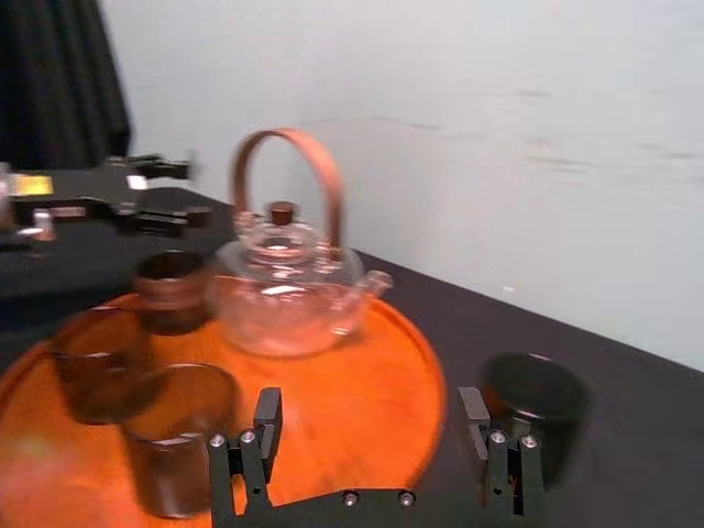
What gripper opening do I need for the dark cup at (172,318), in centimeters? Digits only. -> 5.7
Which has the larger distance to the camera, the tray or the dark cup at (172,318)? -> dark cup
